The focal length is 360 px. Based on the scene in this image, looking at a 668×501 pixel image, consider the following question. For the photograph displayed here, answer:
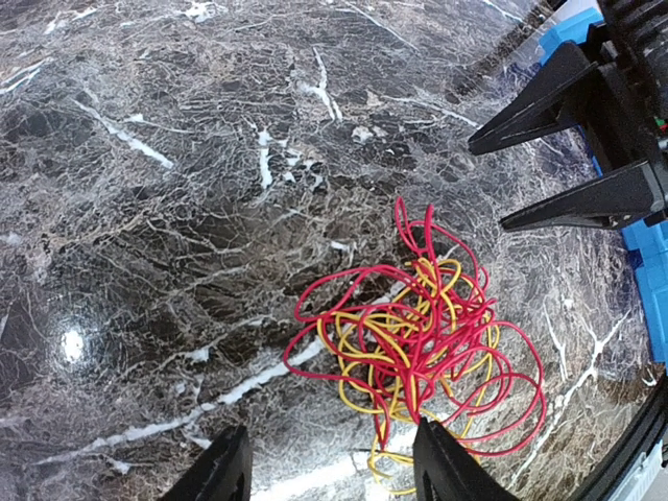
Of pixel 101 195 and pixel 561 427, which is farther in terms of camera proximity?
pixel 561 427

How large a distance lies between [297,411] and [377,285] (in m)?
0.082

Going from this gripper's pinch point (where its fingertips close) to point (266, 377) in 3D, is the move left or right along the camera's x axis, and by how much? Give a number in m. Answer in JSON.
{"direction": "left", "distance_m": 0.031}

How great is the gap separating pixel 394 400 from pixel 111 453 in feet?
0.476

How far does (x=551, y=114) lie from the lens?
6.36 inches

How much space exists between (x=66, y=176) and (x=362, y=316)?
0.588 ft

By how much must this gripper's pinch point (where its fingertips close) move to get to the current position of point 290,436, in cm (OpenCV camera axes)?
(-2.0, 3.8, 7.0)

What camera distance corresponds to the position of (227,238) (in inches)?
7.12

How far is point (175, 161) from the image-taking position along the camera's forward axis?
0.599ft

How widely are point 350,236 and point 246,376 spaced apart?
0.096 metres

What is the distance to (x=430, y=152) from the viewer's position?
9.72 inches

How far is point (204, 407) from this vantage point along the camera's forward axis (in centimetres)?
15.4

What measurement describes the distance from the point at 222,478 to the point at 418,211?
7.75 inches

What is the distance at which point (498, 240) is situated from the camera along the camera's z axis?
24.7cm

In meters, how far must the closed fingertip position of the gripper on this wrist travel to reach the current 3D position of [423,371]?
0.087

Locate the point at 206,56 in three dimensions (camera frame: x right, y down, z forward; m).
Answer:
(-0.081, -0.132, 0.208)

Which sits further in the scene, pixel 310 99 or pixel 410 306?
pixel 310 99

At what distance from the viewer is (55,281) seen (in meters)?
0.144

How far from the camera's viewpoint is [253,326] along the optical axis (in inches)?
6.82

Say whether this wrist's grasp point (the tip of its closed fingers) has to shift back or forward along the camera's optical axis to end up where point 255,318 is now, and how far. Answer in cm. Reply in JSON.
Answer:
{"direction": "forward", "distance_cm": 8.2}

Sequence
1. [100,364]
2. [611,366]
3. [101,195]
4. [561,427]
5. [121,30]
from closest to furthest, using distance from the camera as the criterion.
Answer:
1. [100,364]
2. [101,195]
3. [121,30]
4. [561,427]
5. [611,366]

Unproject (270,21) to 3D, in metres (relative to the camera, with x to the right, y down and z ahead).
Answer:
(-0.042, -0.179, 0.236)

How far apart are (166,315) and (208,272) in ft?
0.099

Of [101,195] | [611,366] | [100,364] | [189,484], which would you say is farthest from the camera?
[611,366]

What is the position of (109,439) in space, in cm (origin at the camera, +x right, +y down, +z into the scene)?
(-10.3, 8.9, 13.3)

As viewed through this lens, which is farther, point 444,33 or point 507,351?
point 444,33

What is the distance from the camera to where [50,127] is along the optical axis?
0.161 m
